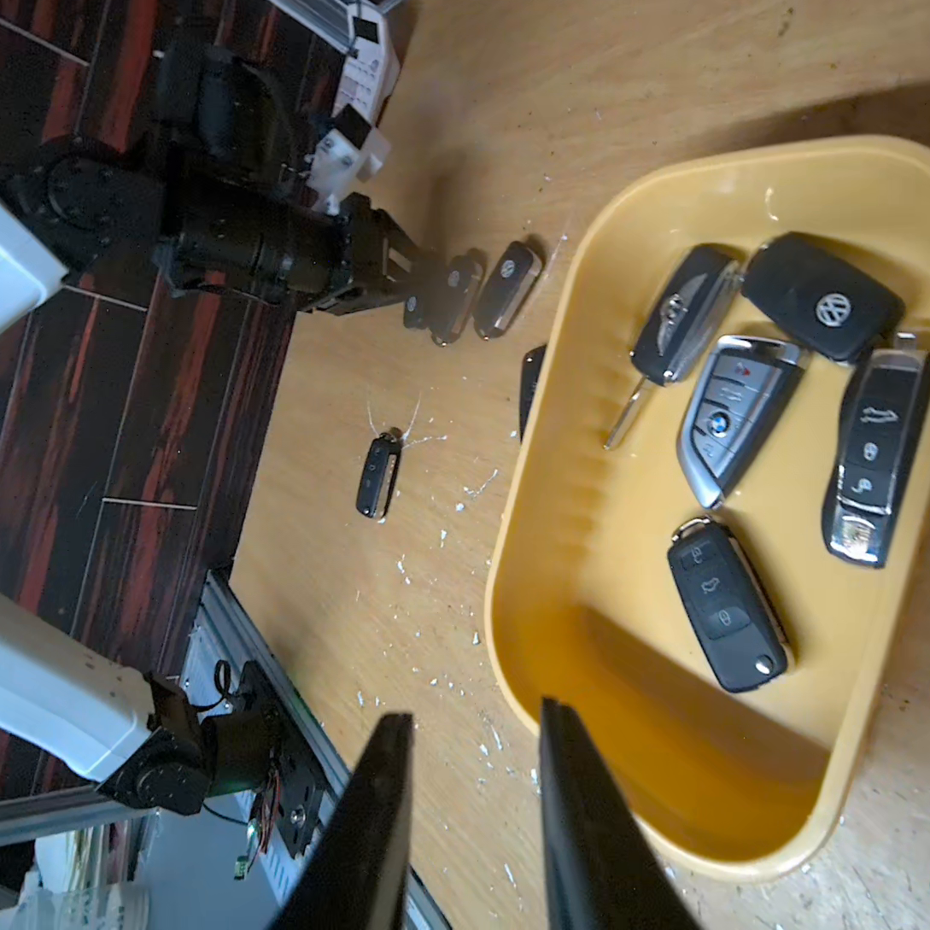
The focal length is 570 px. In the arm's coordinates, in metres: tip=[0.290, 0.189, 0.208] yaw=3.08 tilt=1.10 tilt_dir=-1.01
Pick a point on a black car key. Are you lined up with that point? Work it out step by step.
Black car key: at (733, 618)
Going straight down, the gripper lands at: (860, 684)
Offset right in the image ≈ -0.037 m
Offset up in the image ≈ 0.022 m
Image right, in the arm's axes = (cos(yaw), sin(yaw)) = (cos(3.08), sin(3.08)) = (-0.998, 0.062)
Image up, in the arm's axes = (-sin(yaw), cos(yaw)) = (-0.062, -0.998)
Move = offset right × image right + offset up × image up = -0.037 × (-0.998, 0.062) + 0.022 × (-0.062, -0.998) = (0.036, -0.024) m
Target = tip + move = (0.290, 0.189) + (0.036, -0.024) = (0.326, 0.165) m
Distance to move = √(0.036² + (-0.024)²) = 0.043 m
Lined up (within 0.02 m)? 0.043 ≥ 0.02, so no
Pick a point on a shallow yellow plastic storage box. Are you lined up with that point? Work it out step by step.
Shallow yellow plastic storage box: at (733, 768)
Going straight down, the gripper lands at: (860, 684)
Offset right in the image ≈ -0.054 m
Offset up in the image ≈ -0.034 m
Image right, in the arm's axes = (cos(yaw), sin(yaw)) = (cos(3.08), sin(3.08)) = (-0.998, 0.062)
Image up, in the arm's axes = (-sin(yaw), cos(yaw)) = (-0.062, -0.998)
Move = offset right × image right + offset up × image up = -0.054 × (-0.998, 0.062) + (-0.034) × (-0.062, -0.998) = (0.056, 0.031) m
Target = tip + move = (0.290, 0.189) + (0.056, 0.031) = (0.346, 0.220) m
Distance to move = √(0.056² + 0.031²) = 0.064 m
Lined up (within 0.02 m)? 0.064 ≥ 0.02, so no
